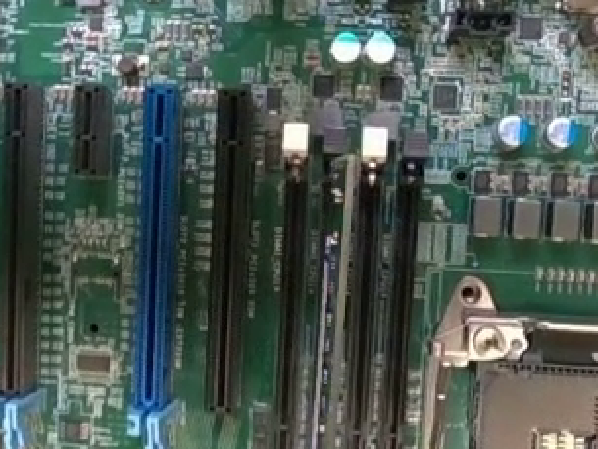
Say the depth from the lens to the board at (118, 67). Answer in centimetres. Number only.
22.1
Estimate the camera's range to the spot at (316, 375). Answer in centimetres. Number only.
21.9
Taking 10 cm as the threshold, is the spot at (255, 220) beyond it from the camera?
Yes
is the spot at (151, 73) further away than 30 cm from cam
No
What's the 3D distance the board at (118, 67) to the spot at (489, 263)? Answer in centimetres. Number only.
11.9
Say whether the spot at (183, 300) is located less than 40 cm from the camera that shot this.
Yes
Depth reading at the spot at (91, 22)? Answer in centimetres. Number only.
22.3
